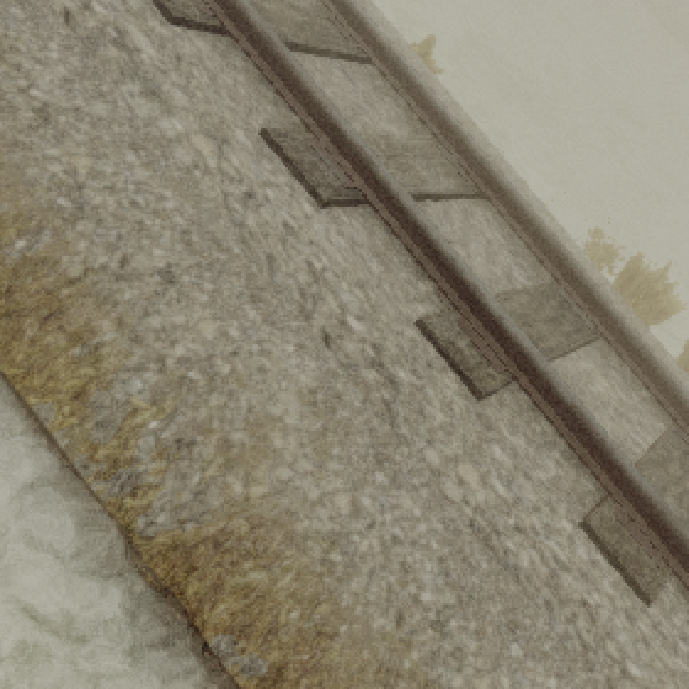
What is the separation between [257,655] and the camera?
3.13 meters

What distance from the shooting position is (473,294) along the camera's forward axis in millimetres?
4627

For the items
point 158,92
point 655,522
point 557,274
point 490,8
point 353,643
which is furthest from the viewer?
point 490,8

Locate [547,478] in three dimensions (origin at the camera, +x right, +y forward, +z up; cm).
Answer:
(111, 412, -74)

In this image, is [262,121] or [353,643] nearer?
[353,643]

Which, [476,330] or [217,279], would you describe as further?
[476,330]

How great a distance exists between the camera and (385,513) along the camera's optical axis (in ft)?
11.4

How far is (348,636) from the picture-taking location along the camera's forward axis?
122 inches

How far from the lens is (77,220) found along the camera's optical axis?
3813 millimetres

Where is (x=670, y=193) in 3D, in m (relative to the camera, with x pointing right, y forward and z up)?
(6.94, 16.60, 3.10)

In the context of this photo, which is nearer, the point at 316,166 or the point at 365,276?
the point at 365,276

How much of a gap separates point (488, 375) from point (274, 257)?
1.31 m

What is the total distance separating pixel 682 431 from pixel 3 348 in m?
4.36

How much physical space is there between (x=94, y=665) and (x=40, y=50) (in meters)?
3.02

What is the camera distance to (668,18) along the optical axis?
3087 centimetres

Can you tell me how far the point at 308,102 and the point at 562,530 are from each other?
299 cm

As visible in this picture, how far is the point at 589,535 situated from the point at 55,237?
2.93 m

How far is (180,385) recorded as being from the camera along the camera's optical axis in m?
3.50

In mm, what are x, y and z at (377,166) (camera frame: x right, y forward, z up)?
(231, 4884, 1008)

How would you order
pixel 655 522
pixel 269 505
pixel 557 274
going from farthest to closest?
1. pixel 557 274
2. pixel 655 522
3. pixel 269 505

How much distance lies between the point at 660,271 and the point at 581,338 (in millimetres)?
2525

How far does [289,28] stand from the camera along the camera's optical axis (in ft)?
19.6

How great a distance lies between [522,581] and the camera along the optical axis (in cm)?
365
